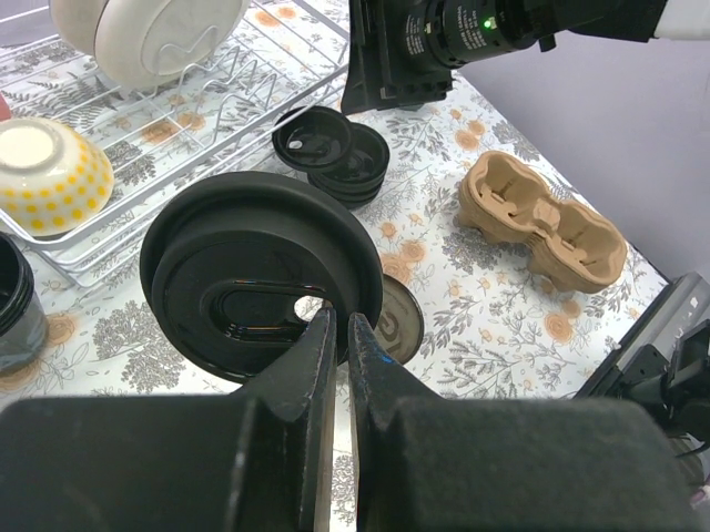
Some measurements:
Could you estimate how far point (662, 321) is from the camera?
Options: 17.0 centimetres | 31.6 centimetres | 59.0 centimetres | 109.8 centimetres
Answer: 59.0 centimetres
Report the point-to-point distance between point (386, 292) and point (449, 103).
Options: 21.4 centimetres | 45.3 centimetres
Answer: 45.3 centimetres
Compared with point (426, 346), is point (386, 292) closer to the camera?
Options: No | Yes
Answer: Yes
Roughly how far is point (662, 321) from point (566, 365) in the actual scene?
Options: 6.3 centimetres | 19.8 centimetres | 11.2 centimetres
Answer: 19.8 centimetres
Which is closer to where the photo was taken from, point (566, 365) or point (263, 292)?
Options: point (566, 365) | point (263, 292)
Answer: point (263, 292)
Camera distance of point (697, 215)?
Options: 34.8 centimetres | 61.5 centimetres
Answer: 61.5 centimetres
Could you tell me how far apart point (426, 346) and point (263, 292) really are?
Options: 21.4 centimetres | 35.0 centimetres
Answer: 35.0 centimetres
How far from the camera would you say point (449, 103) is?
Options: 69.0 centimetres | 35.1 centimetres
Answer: 69.0 centimetres
